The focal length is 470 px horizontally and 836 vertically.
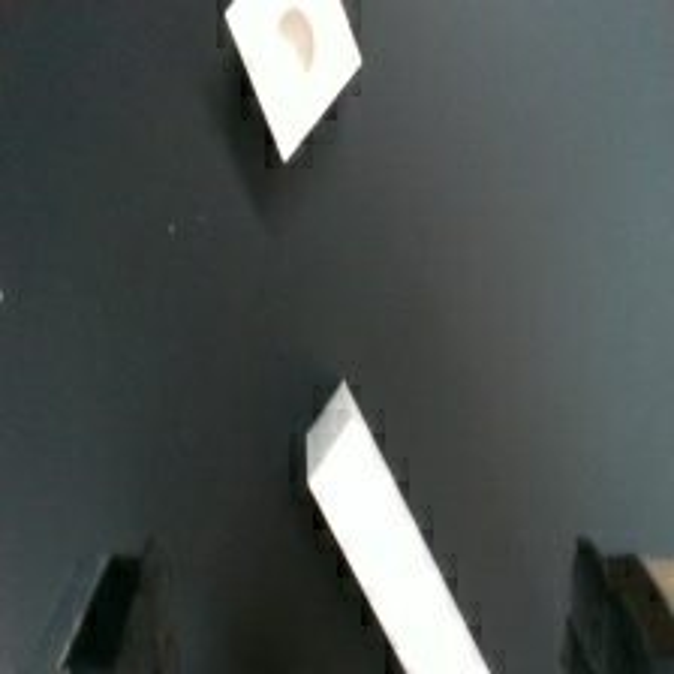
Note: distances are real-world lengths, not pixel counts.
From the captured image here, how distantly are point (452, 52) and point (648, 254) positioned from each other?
9.7 centimetres

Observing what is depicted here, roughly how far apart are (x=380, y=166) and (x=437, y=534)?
0.302ft

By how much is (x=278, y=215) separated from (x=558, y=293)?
11.7 centimetres

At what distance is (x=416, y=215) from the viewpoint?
190 millimetres

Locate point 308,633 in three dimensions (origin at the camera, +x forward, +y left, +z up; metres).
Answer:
(0.207, 0.015, -0.074)

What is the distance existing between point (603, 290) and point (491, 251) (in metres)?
0.049

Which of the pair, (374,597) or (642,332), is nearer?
(374,597)

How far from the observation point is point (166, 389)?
189 millimetres

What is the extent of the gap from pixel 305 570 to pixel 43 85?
145mm

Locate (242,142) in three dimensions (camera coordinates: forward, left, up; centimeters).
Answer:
(18.1, 3.8, 4.0)

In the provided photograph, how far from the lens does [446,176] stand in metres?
0.189

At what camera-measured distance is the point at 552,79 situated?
189 millimetres

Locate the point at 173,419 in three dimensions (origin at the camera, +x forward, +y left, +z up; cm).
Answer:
(19.1, 6.8, -2.0)

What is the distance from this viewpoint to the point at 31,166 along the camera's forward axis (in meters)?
0.176

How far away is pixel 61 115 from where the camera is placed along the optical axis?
17.5cm

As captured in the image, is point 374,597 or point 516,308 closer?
point 374,597

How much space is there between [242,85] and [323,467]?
86mm

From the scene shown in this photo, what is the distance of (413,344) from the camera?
19.6 centimetres

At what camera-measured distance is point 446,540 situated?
207 mm

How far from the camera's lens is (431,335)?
0.643ft

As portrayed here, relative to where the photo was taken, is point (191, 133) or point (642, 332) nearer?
point (191, 133)
